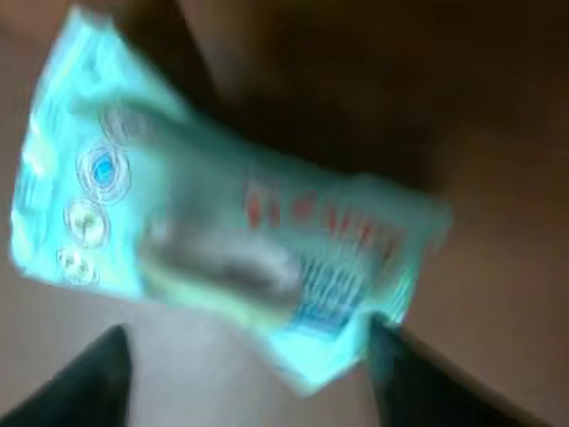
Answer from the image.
(1) Which direction, left or right, aligns the end effector with the pale green packet @ x=132, y=164?
Solution: Left
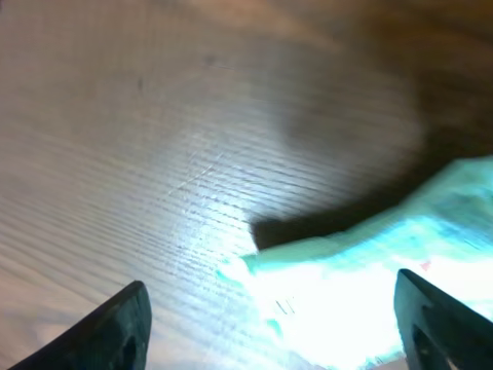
(2) Which direction, left or right, aligns the end effector with the pale green packet @ x=453, y=235?
Solution: Right
